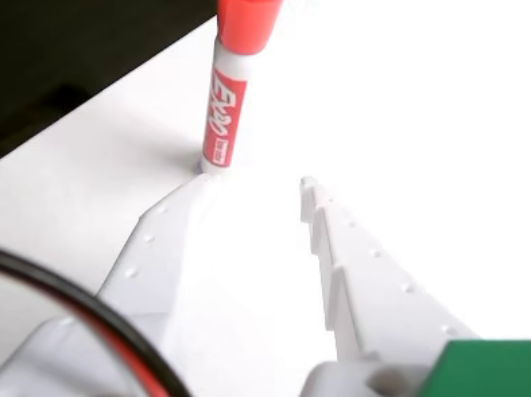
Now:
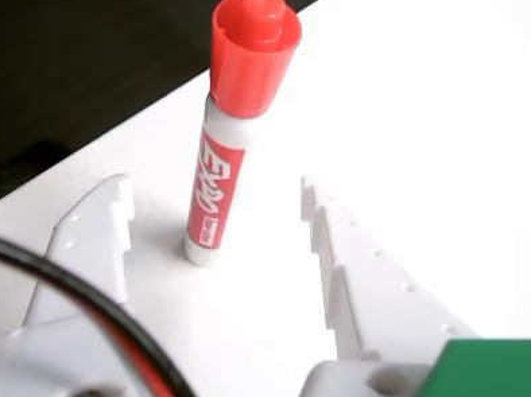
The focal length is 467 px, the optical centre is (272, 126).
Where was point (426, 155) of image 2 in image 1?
[415, 90]
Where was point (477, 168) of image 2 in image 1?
[461, 101]
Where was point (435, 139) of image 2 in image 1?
[425, 75]
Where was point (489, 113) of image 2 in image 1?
[477, 51]
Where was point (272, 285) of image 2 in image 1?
[276, 199]
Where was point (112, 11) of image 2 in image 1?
out of view
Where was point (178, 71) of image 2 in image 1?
[188, 17]
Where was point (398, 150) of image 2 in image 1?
[389, 85]
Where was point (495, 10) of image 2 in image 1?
out of view
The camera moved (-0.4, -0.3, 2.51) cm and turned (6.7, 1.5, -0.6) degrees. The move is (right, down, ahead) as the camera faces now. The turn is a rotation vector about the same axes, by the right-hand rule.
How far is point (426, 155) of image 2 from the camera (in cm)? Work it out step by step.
In image 1: (415, 90)
Lens distortion: small
With the camera's turn undone = (415, 90) rotated by (-6.7, -1.5, 0.6) degrees = (402, 146)
Shift in x = 402 - 426 = -24 px
Pixels from centre = 402 - 272 = 130 px
Depth = (focal length × move right - pixels from centre × move ahead) / shift = (467 × (-0.4) - 130 × 2.51) / (-24) = (-186.8 - 326.3) / (-24) = -513.1 / (-24) = 21.4 cm
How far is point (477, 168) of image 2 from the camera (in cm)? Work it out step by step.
In image 1: (461, 101)
Lens distortion: small
With the camera's turn undone = (461, 101) rotated by (-6.7, -1.5, 0.6) degrees = (447, 158)
Shift in x = 447 - 477 = -30 px
Pixels from centre = 447 - 272 = 175 px
Depth = (focal length × move right - pixels from centre × move ahead) / shift = (467 × (-0.4) - 175 × 2.51) / (-30) = (-186.8 - 439.25) / (-30) = -626.05 / (-30) = 20.9 cm
